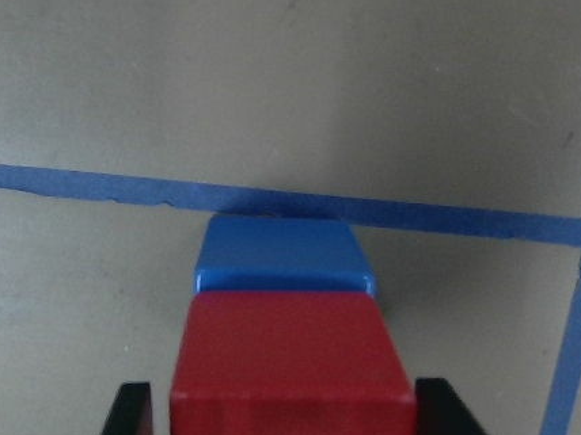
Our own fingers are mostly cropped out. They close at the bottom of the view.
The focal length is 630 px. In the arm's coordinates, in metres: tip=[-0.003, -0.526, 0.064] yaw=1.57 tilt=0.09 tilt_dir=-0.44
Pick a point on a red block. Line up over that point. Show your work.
Red block: at (293, 403)
Going straight down, the gripper lands at: (282, 414)
Error right in the image ≈ 0.001 m
Error up in the image ≈ 0.021 m
Image right, in the arm's axes = (cos(yaw), sin(yaw)) = (cos(1.57), sin(1.57)) = (0.001, 1.000)
Image up, in the arm's axes = (-sin(yaw), cos(yaw)) = (-1.000, 0.001)
Move = error right · image right + error up · image up = 0.001 · (0.001, 1.000) + 0.021 · (-1.000, 0.001) = (-0.021, 0.001) m
Goal = tip + move = (-0.003, -0.526) + (-0.021, 0.001) = (-0.024, -0.525) m
Length of the move = √((-0.021)² + 0.001²) = 0.021 m
Lined up before the move (within 0.02 m)? 0.021 ≥ 0.02, so no
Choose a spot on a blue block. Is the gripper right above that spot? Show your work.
Blue block: at (251, 254)
Going straight down, the gripper lands at: (282, 414)
Error right in the image ≈ -0.008 m
Error up in the image ≈ 0.034 m
Image right, in the arm's axes = (cos(yaw), sin(yaw)) = (cos(1.57), sin(1.57)) = (0.001, 1.000)
Image up, in the arm's axes = (-sin(yaw), cos(yaw)) = (-1.000, 0.001)
Move = error right · image right + error up · image up = -0.008 · (0.001, 1.000) + 0.034 · (-1.000, 0.001) = (-0.034, -0.008) m
Goal = tip + move = (-0.003, -0.526) + (-0.034, -0.008) = (-0.037, -0.534) m
Length of the move = √((-0.034)² + (-0.008)²) = 0.035 m
Lined up (within 0.02 m)? 0.035 ≥ 0.02, so no
